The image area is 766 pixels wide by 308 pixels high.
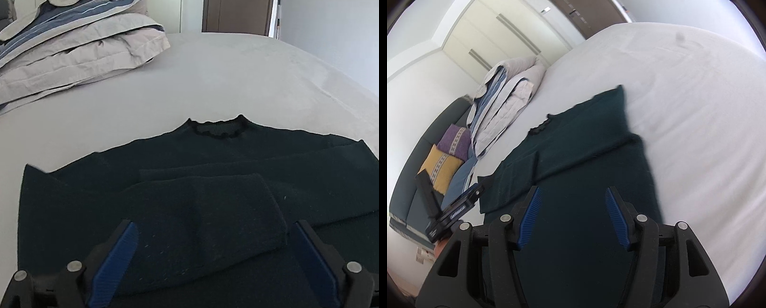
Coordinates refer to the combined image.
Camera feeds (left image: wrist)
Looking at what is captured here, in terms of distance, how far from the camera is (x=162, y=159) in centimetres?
29.8

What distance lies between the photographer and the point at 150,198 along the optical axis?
0.794 feet

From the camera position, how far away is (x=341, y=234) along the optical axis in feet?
0.63

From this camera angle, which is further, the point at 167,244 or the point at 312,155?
the point at 312,155

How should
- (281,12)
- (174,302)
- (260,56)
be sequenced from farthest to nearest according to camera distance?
1. (281,12)
2. (260,56)
3. (174,302)

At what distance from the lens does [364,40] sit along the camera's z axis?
41.39 inches

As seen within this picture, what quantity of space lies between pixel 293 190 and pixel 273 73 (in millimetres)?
483

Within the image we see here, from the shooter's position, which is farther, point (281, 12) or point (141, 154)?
point (281, 12)

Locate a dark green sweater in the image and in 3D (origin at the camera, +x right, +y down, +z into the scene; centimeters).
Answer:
[301,164], at (16.0, 1.5, 28.2)

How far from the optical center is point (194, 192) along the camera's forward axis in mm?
248

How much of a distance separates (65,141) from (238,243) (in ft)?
1.10

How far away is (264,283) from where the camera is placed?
163mm

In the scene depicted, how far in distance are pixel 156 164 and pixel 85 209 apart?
0.366ft

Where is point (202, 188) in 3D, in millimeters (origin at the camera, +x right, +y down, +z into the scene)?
(15, 41, 251)

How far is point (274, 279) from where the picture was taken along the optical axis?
166 millimetres

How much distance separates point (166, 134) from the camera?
0.35 meters

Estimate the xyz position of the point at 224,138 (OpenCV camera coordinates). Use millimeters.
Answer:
(54, -25, 336)

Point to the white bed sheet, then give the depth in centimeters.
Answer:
[248, 76], 57.8 centimeters

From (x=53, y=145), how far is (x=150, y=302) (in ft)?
1.06
